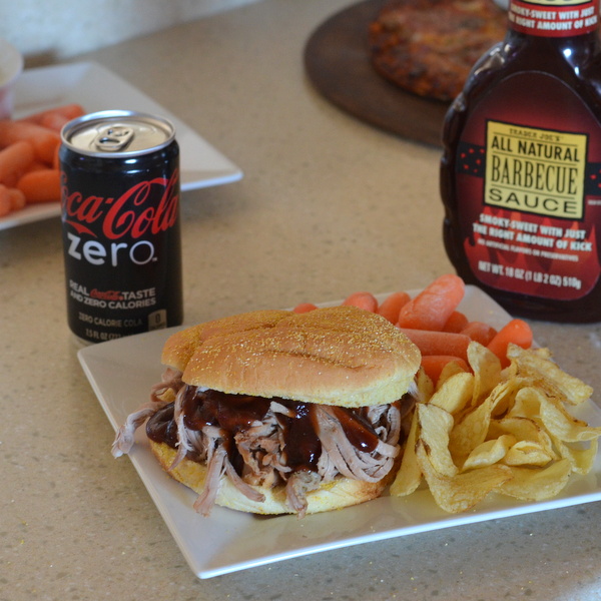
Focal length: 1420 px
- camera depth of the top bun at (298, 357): 0.588m
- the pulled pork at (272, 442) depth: 0.586m
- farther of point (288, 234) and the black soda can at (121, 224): Point (288, 234)
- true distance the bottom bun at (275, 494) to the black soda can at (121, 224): 0.159m
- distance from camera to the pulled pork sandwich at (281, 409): 0.588m
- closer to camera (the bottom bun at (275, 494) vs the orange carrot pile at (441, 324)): The bottom bun
